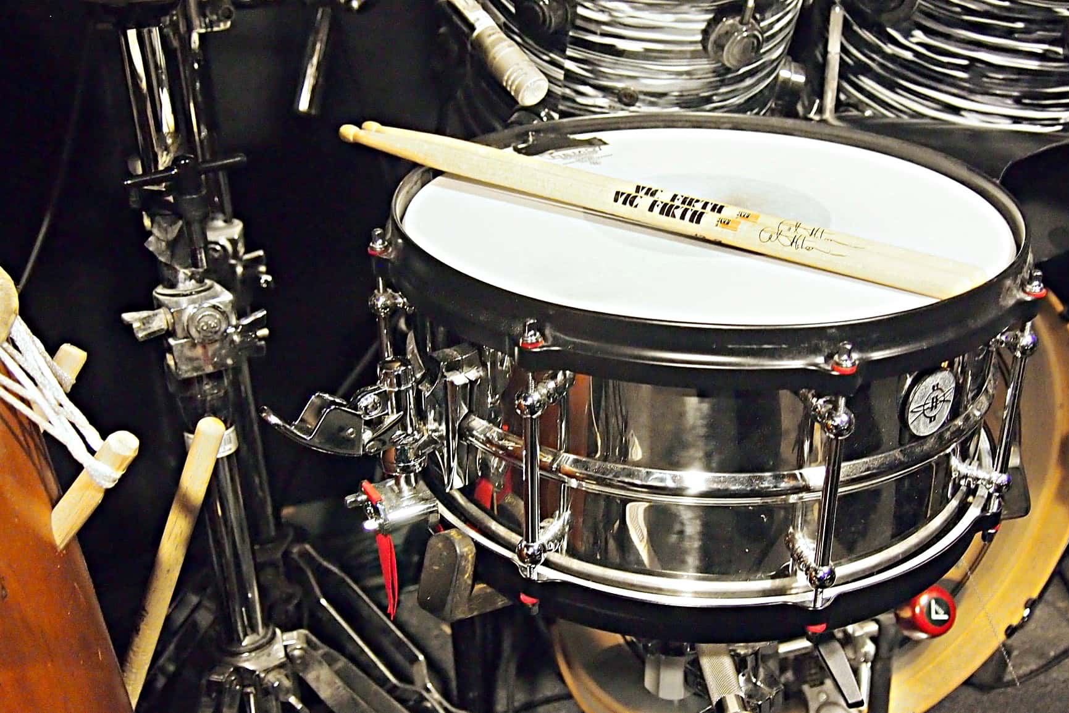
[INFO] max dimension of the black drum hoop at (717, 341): 14.3 in
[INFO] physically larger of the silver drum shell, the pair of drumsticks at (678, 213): the pair of drumsticks
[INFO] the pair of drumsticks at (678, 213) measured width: 1.0 in
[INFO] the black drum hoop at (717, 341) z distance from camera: 40.9 in
